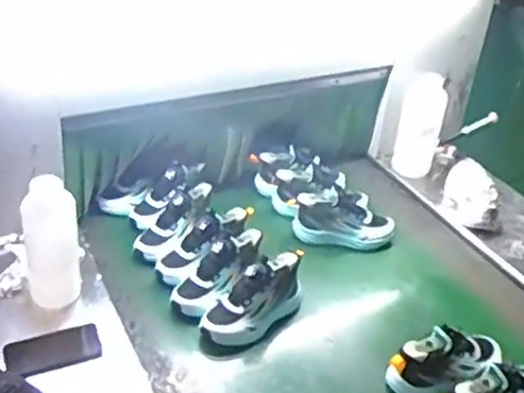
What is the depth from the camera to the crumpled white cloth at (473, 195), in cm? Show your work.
Edge pixels: (469, 157), (469, 229)
Physical size across the view ≈ 16.4 cm
Apparent size = 229 - 157 = 72 px
Focal length ≈ 670 px
Distance from the camera = focal length * physical size / apparent size = 670 * 16.4 / 72 = 152.6 cm
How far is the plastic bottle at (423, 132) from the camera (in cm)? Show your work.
Edge pixels: (432, 72), (408, 179)
Physical size across the view ≈ 26.4 cm
Apparent size = sqrt((432 - 408)^2 + (179 - 72)^2) = 110 px
Distance from the camera = focal length * physical size / apparent size = 670 * 26.4 / 110 = 160.8 cm
